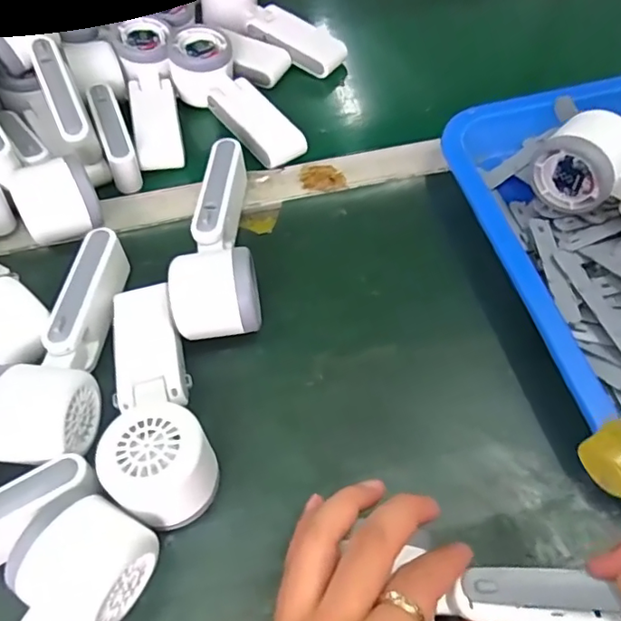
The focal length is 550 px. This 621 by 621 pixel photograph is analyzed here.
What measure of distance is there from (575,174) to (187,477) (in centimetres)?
32.6

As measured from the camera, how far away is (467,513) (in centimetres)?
32.2

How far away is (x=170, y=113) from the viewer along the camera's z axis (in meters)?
0.51

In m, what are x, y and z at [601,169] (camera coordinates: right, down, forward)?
(0.195, -0.094, 0.369)

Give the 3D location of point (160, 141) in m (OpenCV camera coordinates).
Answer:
(-0.133, -0.150, 0.491)

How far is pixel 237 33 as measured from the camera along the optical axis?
0.57m

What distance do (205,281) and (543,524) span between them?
10.05 inches

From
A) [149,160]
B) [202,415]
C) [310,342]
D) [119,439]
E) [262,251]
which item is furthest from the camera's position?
[149,160]

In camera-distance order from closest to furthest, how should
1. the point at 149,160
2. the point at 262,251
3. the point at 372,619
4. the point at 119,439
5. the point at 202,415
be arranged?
the point at 372,619 → the point at 119,439 → the point at 202,415 → the point at 262,251 → the point at 149,160

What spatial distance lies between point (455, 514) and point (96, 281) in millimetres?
274

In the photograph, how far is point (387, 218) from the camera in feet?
1.47

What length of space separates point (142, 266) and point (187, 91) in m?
0.20

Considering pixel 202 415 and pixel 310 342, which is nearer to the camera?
pixel 202 415

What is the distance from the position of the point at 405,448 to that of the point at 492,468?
0.05m

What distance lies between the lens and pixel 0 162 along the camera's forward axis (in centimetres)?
41.1

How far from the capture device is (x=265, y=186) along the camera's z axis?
468 millimetres

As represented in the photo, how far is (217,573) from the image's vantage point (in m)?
0.32

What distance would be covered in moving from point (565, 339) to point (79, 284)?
31.2cm

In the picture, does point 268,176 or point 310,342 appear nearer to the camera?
point 310,342

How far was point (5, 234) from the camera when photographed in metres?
0.45

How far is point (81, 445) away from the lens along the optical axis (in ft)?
1.10

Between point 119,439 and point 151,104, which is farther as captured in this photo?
point 151,104

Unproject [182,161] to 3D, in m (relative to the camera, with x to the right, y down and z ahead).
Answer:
(-0.114, -0.132, 0.490)
